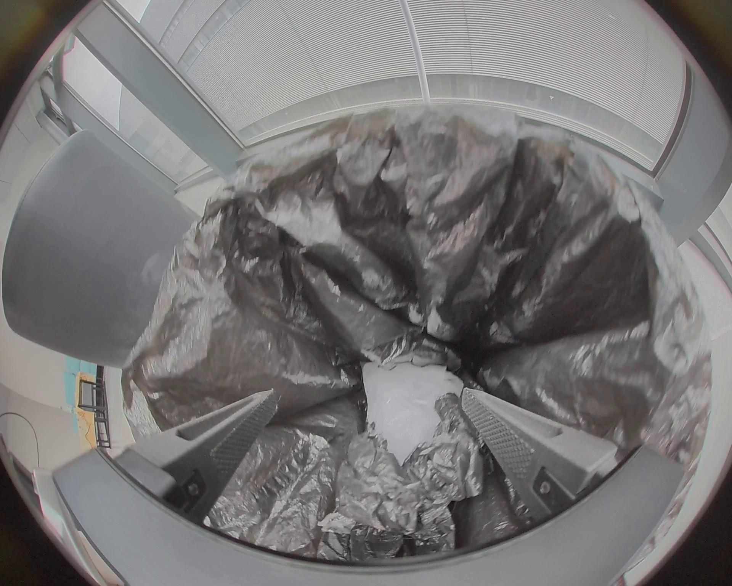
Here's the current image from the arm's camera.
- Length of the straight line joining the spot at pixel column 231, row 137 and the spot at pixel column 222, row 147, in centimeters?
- 6.3 cm
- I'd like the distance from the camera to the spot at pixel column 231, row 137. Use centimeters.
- 61.3 cm
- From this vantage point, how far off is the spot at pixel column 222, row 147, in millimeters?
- 608 mm
